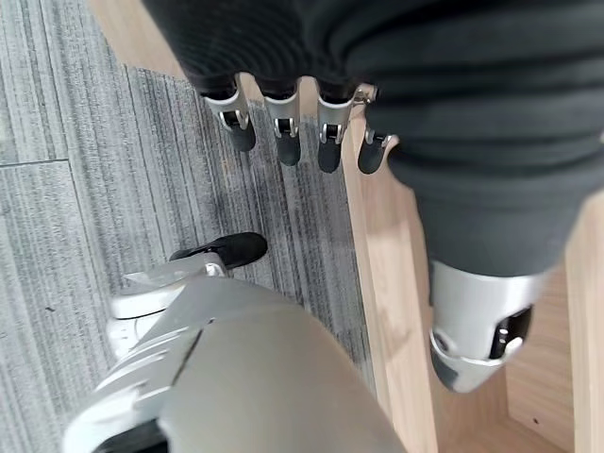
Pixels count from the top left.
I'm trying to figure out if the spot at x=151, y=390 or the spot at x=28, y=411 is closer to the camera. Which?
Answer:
spot at x=151, y=390
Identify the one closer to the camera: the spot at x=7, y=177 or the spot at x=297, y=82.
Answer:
spot at x=297, y=82
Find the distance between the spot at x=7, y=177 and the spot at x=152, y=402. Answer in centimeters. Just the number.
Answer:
63.1
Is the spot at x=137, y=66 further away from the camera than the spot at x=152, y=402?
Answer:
yes
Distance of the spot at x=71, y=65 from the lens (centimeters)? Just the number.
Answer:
51.5
